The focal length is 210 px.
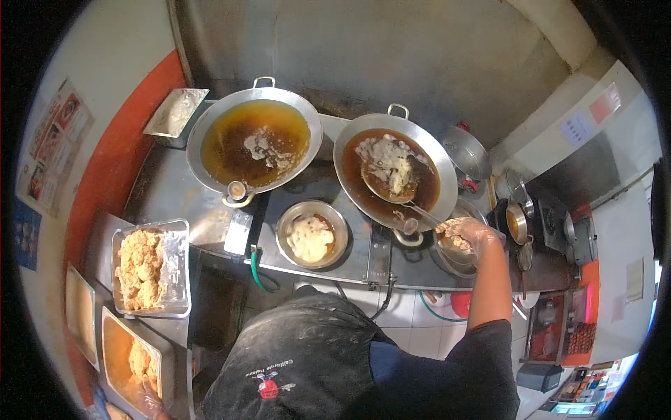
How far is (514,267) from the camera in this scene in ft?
3.12

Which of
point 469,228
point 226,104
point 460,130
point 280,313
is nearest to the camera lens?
point 280,313

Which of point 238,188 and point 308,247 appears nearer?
point 238,188

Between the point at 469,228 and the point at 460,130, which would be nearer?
the point at 469,228

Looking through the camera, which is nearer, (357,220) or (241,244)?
(241,244)

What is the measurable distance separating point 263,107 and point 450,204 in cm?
79.0

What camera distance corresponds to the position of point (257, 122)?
0.69 m

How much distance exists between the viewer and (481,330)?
0.28 metres

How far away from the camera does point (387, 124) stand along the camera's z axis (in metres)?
0.81

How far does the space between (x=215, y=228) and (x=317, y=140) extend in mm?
523

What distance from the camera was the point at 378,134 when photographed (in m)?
0.79

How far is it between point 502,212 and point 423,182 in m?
0.58

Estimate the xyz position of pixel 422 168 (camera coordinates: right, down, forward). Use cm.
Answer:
(31.5, -16.9, 78.9)

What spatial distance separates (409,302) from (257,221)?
4.078 feet

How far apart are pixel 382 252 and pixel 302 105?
2.068 ft

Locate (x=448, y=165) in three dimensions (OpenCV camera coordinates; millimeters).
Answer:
(418, -181, 756)

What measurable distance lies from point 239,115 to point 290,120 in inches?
7.81

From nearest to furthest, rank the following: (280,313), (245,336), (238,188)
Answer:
(245,336)
(280,313)
(238,188)

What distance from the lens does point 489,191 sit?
113.1 centimetres

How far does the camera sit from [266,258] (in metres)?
0.75

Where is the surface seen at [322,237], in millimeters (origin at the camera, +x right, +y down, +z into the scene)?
(-75, 101, 822)

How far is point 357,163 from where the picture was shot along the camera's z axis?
0.73 meters

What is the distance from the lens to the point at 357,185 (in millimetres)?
688
